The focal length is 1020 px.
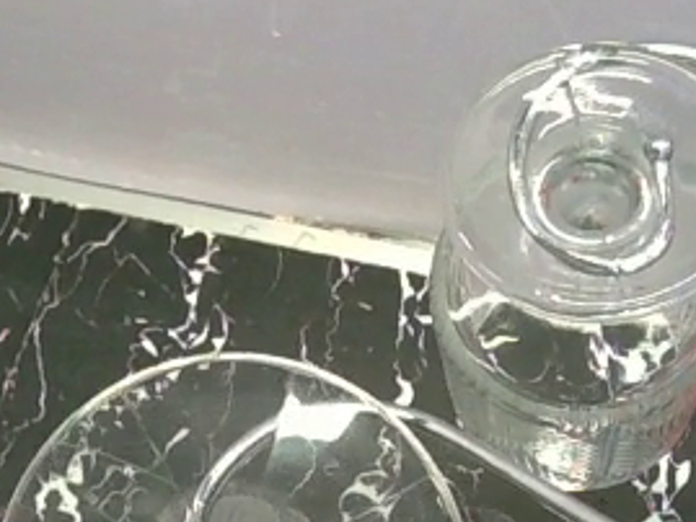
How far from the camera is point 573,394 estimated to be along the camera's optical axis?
0.723 feet

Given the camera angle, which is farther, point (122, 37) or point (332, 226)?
point (332, 226)

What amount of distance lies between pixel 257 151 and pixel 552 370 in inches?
14.70

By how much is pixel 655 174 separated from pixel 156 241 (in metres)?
0.424

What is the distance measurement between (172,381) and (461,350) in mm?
105

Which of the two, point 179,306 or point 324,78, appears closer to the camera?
point 324,78

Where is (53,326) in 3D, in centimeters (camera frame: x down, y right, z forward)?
(3.6, -16.3, 55.6)

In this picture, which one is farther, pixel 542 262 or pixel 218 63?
pixel 218 63

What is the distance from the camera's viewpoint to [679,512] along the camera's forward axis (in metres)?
0.503

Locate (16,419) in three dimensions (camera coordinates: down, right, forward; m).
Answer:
(0.084, -0.177, 0.529)

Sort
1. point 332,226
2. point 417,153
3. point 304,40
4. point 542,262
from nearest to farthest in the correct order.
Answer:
point 542,262 → point 304,40 → point 417,153 → point 332,226

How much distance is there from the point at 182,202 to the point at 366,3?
182 millimetres

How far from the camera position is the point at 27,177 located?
1.980ft

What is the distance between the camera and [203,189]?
23.34 inches

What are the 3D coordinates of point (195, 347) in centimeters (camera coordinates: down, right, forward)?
(4.7, -8.3, 55.0)

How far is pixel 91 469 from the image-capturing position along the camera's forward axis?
0.421 ft

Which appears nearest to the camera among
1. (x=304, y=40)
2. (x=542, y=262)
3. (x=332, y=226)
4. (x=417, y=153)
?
(x=542, y=262)

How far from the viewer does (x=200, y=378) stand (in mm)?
134

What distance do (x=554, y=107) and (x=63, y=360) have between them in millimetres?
406

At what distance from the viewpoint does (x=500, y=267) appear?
0.632ft

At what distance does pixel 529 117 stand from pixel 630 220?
28 mm

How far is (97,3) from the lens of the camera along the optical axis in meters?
0.502

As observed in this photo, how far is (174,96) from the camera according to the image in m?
0.546
